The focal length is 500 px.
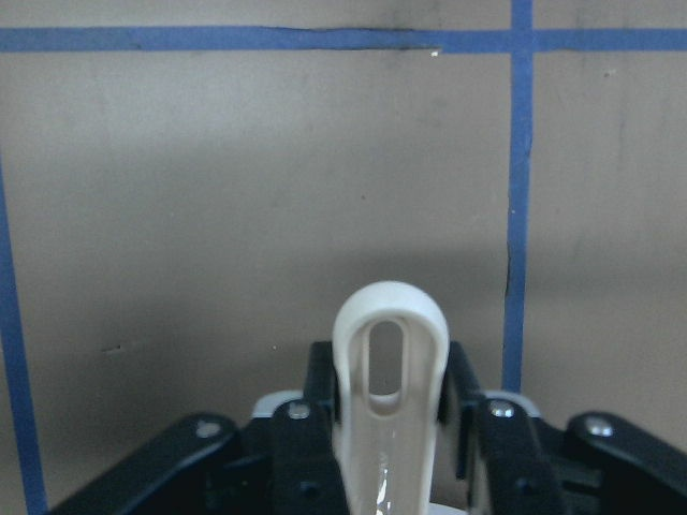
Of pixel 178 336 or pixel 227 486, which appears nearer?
pixel 227 486

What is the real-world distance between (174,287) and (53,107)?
9.7 cm

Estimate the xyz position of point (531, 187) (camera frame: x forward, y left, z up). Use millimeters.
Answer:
(238, -88, 33)

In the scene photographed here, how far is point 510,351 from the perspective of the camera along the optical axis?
0.815 ft

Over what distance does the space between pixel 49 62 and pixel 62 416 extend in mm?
167

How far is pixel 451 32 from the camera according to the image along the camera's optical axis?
22.7cm

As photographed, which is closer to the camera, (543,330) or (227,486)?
(227,486)

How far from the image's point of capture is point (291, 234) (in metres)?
0.236

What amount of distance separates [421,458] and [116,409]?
0.161 m

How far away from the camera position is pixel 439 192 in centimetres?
23.5

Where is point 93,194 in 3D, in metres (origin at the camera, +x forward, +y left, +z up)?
(0.229, 0.117, 0.028)

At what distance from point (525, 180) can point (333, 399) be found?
0.523 ft

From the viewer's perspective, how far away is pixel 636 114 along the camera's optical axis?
0.777 feet

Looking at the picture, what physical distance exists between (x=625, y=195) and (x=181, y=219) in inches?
8.40

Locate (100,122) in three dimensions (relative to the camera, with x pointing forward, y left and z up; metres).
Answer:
(0.225, 0.112, 0.060)

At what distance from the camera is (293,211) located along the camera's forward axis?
23.5 cm

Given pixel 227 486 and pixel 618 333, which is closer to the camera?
pixel 227 486

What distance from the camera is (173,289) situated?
0.779 feet

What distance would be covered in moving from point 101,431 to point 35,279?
0.265 feet

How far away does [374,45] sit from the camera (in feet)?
0.742

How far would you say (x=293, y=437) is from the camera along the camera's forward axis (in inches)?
3.84
